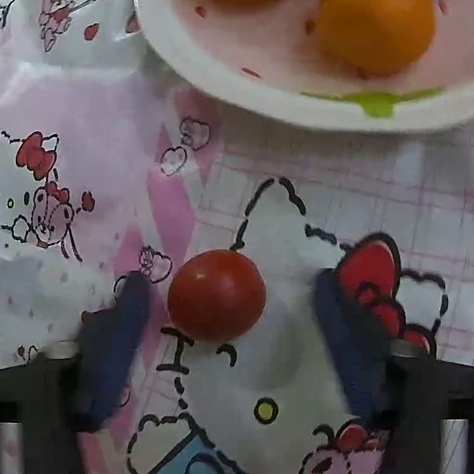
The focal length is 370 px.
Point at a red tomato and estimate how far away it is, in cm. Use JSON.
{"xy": [218, 293], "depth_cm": 11.1}
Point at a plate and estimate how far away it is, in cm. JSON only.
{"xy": [251, 56], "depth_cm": 14.5}
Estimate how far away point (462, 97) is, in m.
0.101
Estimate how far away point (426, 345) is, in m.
0.103
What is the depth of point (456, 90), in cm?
10.6
